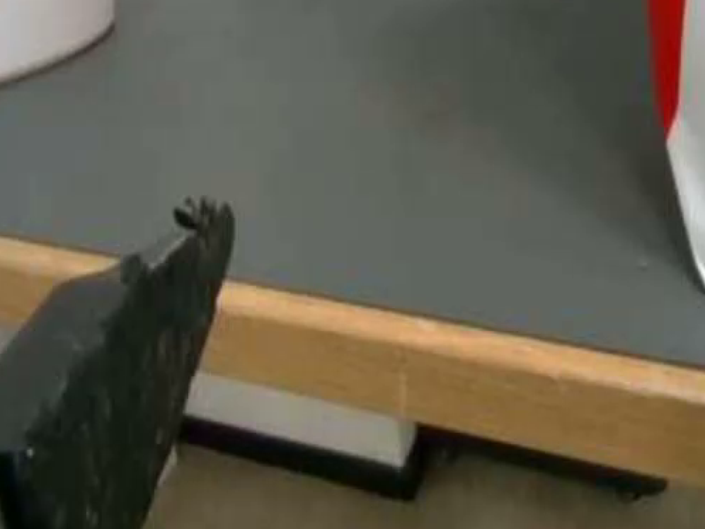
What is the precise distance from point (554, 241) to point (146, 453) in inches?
7.17

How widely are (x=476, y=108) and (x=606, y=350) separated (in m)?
0.155

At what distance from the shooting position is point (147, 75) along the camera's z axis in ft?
1.425

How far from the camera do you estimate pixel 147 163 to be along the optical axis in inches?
13.55

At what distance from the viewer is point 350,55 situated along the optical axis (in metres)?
0.419

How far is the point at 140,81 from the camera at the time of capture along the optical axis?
1.416 ft

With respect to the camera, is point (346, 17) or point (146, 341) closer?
point (146, 341)

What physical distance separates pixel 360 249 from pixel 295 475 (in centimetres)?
110.4

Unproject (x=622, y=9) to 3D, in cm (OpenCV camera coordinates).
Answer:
(17.8, -12.7, 43.2)

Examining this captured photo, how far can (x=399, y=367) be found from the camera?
0.771 feet

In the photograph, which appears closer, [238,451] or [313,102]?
[313,102]

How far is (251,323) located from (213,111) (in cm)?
15.3

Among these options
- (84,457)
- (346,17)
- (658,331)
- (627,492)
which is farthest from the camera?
(627,492)

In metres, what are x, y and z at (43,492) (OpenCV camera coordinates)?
(-0.032, 0.018, 0.080)

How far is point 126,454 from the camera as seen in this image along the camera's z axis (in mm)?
96

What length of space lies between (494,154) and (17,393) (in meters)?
0.245

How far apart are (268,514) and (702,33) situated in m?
1.165

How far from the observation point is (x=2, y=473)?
0.257 ft

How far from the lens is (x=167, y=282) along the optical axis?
0.352ft

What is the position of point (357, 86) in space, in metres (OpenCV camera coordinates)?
(0.004, -0.073, 0.382)

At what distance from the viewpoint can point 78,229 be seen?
1.005 ft

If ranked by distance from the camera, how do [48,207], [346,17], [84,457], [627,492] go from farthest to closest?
[627,492]
[346,17]
[48,207]
[84,457]

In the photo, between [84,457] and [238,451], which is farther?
[238,451]
